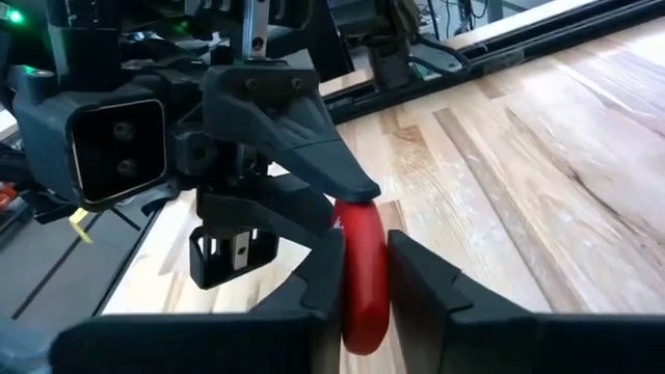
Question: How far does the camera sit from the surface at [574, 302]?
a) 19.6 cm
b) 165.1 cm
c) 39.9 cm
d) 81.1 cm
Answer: a) 19.6 cm

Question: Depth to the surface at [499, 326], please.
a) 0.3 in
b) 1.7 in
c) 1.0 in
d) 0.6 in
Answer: b) 1.7 in

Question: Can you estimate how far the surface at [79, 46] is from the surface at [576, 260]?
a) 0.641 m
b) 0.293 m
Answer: b) 0.293 m

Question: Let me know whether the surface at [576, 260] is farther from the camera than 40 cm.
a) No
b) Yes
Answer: a) No

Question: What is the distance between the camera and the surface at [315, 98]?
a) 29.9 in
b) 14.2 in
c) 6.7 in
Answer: c) 6.7 in

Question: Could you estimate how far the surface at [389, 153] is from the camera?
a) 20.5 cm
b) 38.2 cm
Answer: b) 38.2 cm

